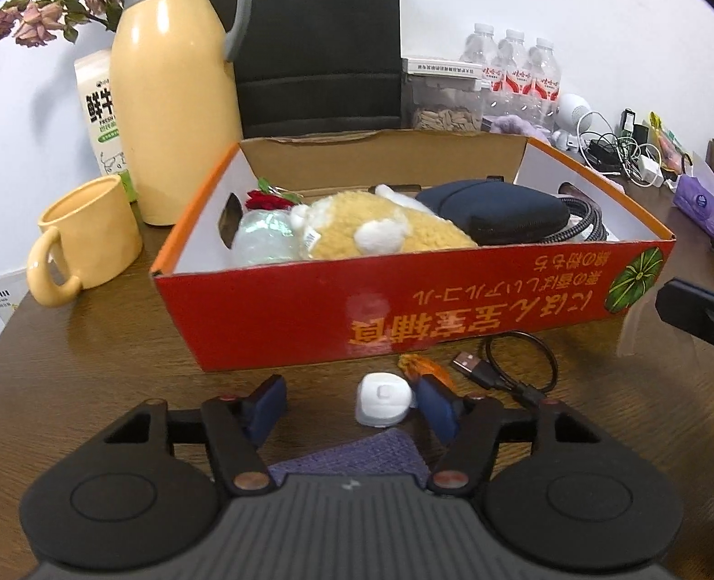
Give me the direct distance from the surface at (562, 281) to the surface at (456, 406). A rough figure will do.
110 mm
need distance the surface at (375, 111) to the surface at (623, 418)
A rough figure will do.
431 mm
The surface at (623, 418) or the surface at (456, 406): which one is farther away from the camera?
the surface at (623, 418)
Let me know the depth of the surface at (375, 111). A rough figure will do.
410 mm
Estimate the true distance between the surface at (118, 170) and the surface at (539, 117). A rough figure will do.
669 mm
Where along the depth axis is the surface at (562, 281), counting from the camera? A rough figure will do.
163 mm
